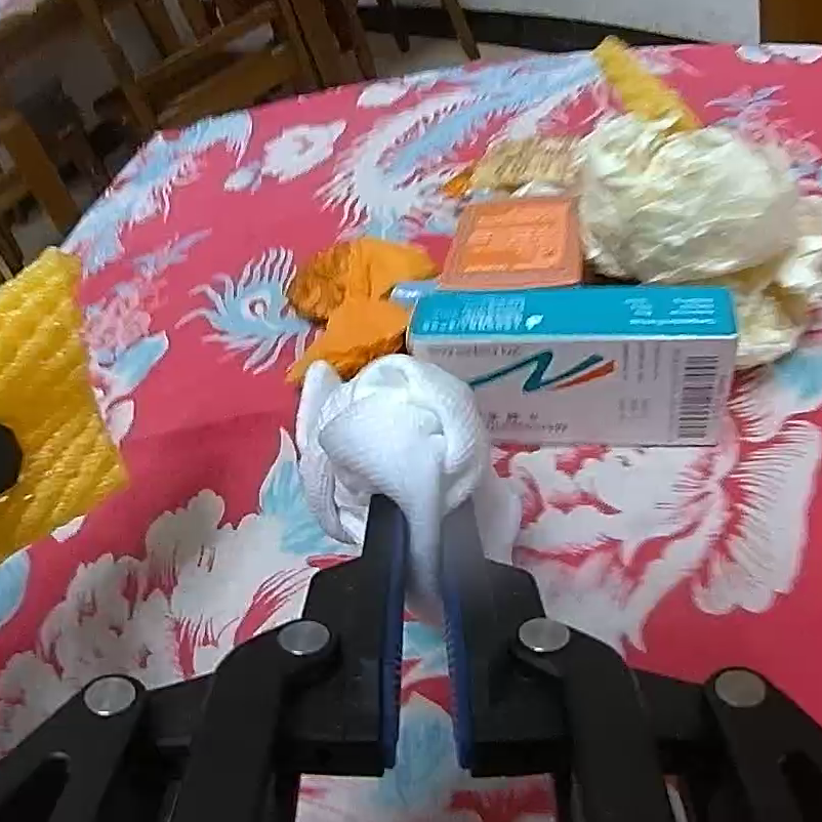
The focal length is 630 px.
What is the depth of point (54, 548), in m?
0.218
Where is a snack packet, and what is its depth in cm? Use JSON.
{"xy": [524, 155], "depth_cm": 28.4}
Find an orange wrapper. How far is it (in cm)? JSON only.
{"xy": [358, 289], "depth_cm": 24.6}
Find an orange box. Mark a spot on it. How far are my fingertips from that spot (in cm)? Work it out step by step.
Where the fingertips would meet: pixel (425, 527), depth ~ 12.9 cm
Orange box: pixel (517, 243), depth ~ 19.7 cm
Forward = object depth - fingertip depth = 19.7 - 12.9 = 6.8 cm
Right of the fingertips ~ 3.0 cm
Down from the fingertips ~ -7.1 cm
Straight-line distance = sqrt(forward**2 + right**2 + down**2) = sqrt(6.8**2 + 3.0**2 + (-7.1)**2) = 10.3 cm
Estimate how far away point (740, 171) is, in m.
0.150
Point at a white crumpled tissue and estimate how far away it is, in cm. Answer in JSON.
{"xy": [400, 442], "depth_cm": 11.2}
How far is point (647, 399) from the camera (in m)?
0.169
